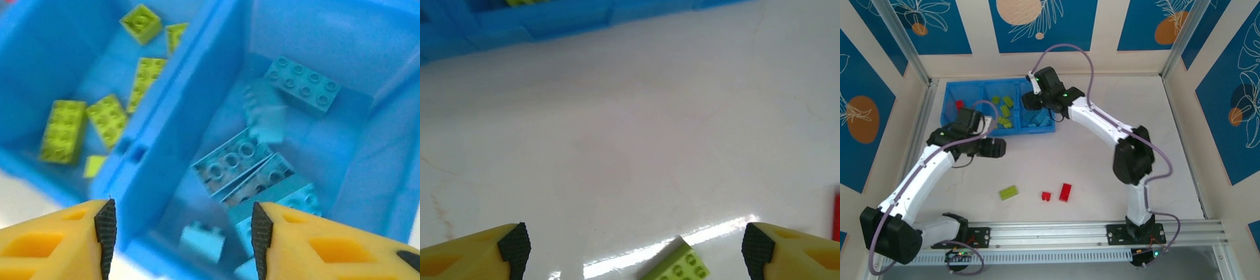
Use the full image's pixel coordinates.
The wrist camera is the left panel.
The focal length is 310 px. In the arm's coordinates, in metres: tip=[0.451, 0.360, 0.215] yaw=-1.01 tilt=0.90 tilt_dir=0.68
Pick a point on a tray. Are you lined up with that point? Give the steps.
Tray: pixel (201, 49)
Spot straight below the gripper: (213, 232)
Gap right in the picture ≈ 0.001 m
Gap up in the picture ≈ 0.113 m
Picture right, in the arm's axes = (cos(yaw), sin(yaw)) = (cos(-1.01), sin(-1.01)) = (0.532, -0.847)
Picture up, in the arm's axes = (-sin(yaw), cos(yaw)) = (0.847, 0.532)
Move = gap right × picture right + gap up × picture up = 0.001 × (0.532, -0.847) + 0.113 × (0.847, 0.532) = (0.096, 0.059) m
Target = tip + move = (0.451, 0.360) + (0.096, 0.059) = (0.547, 0.419) m
Distance to move = √(0.096² + 0.059²) = 0.113 m
Lined up (within 0.02 m)? 0.113 ≥ 0.02, so no
